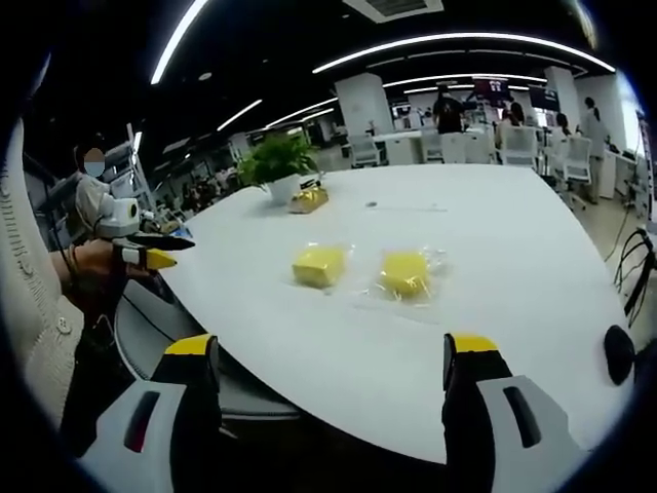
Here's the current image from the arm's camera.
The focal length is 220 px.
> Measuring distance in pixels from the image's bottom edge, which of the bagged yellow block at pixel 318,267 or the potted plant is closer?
the bagged yellow block
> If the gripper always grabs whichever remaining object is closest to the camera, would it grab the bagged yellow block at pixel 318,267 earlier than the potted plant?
yes
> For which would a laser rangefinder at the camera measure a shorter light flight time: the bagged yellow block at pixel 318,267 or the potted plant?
the bagged yellow block
